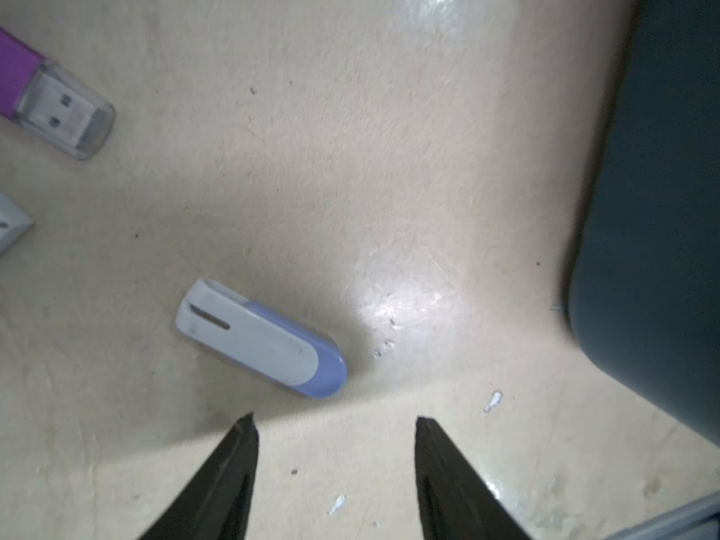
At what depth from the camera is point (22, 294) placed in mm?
81

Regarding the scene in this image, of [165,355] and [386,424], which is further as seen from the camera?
[386,424]

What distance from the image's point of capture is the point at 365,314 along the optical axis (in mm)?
112

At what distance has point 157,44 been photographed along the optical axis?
0.077 meters

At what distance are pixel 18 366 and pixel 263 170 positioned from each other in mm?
92

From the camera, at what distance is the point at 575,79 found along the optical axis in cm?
11.3

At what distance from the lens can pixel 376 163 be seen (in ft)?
0.331

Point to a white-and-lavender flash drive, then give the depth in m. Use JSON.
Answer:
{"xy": [261, 339], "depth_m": 0.097}

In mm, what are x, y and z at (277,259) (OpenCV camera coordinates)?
(-28, -3, 99)

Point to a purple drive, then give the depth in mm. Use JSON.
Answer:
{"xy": [14, 79], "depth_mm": 67}

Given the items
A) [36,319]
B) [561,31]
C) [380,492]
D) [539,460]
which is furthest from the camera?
[539,460]

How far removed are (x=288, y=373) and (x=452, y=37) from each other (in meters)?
0.117

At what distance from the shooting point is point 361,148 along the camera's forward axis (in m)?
0.098

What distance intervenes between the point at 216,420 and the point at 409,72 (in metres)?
0.129

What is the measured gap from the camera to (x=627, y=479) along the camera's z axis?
18.2cm

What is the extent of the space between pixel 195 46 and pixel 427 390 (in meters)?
0.137

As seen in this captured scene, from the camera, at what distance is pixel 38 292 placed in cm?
8.2

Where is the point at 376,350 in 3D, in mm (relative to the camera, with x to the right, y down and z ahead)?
(6, 29, 117)

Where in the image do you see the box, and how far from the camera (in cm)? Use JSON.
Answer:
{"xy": [691, 210], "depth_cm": 9.0}

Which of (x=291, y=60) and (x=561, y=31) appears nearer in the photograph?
(x=291, y=60)
